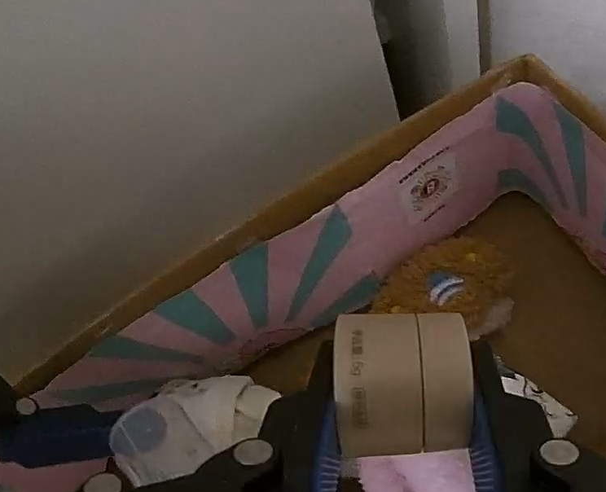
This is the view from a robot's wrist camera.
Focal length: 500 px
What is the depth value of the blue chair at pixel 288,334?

Not in view

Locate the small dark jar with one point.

No small dark jar in view

